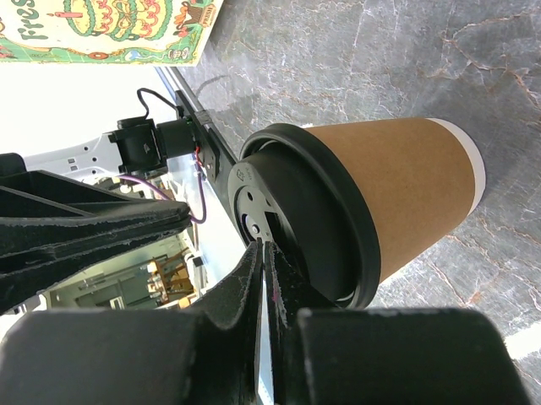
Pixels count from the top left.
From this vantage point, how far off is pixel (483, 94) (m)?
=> ~0.150 metres
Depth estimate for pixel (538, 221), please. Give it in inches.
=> ~5.7 inches
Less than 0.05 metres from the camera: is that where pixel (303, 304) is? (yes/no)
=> No
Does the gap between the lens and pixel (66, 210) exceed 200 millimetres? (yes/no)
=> No
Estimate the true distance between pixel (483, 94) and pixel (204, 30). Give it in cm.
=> ~31.6 centimetres
